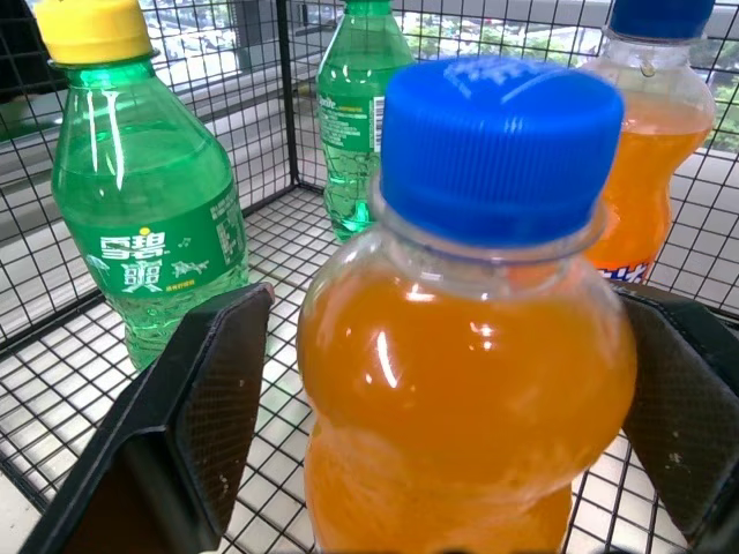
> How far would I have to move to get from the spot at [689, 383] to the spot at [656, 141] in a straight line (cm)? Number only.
12.6
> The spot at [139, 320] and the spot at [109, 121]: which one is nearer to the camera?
spot at [109, 121]
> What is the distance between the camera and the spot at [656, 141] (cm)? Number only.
16.0
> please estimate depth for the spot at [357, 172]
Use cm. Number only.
28.2
